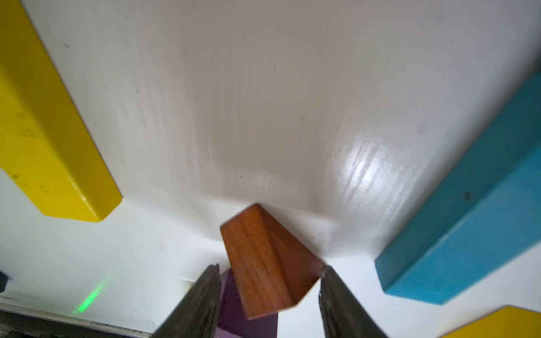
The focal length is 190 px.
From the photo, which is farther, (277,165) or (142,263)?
(142,263)

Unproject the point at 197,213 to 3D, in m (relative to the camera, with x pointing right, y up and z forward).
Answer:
(-0.037, -0.022, 0.096)

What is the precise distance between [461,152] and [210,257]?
0.419 feet

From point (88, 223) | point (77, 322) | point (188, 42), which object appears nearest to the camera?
point (188, 42)

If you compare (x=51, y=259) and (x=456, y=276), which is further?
(x=51, y=259)

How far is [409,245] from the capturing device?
8.0 centimetres

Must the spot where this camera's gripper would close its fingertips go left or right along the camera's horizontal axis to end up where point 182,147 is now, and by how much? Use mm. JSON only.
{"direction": "left", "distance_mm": 36}

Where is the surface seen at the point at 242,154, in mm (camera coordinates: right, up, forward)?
(-11, 5, 74)

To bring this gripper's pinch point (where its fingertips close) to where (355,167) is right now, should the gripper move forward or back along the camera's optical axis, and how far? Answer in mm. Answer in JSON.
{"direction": "back", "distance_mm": 24}

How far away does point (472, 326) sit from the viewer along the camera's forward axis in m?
0.120

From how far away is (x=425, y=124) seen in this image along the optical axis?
0.060 m

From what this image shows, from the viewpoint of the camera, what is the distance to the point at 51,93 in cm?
6.4

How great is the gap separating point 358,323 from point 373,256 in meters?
0.045

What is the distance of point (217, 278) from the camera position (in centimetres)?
9.1

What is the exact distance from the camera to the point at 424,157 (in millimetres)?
66

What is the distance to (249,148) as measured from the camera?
0.072m

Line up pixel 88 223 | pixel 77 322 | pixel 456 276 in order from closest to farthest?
pixel 456 276, pixel 88 223, pixel 77 322

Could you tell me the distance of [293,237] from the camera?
0.096 m

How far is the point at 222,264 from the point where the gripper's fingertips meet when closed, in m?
0.039

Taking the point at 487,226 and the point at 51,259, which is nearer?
the point at 487,226

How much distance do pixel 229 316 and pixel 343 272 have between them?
6.8 cm

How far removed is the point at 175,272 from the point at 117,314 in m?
0.134

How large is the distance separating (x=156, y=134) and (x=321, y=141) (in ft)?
0.208

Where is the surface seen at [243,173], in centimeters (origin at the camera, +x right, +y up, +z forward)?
(-1.1, -0.2, 7.9)

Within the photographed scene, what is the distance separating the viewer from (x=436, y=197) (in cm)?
7.1

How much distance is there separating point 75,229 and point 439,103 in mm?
191

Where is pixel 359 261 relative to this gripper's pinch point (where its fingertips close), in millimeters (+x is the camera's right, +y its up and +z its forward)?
(48, 3, 6)
